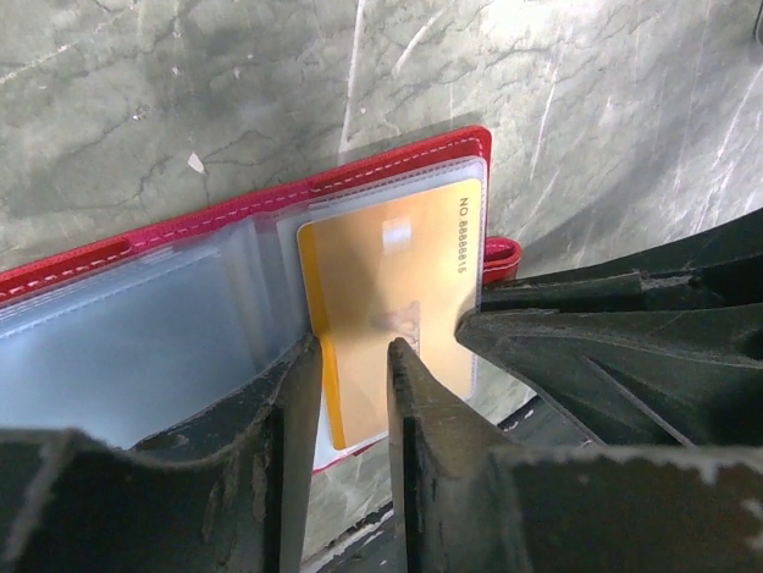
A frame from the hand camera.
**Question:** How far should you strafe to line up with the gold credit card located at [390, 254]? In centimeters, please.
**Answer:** 1.0 cm right

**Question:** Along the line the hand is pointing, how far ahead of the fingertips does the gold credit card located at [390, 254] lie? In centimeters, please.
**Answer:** 1.7 cm

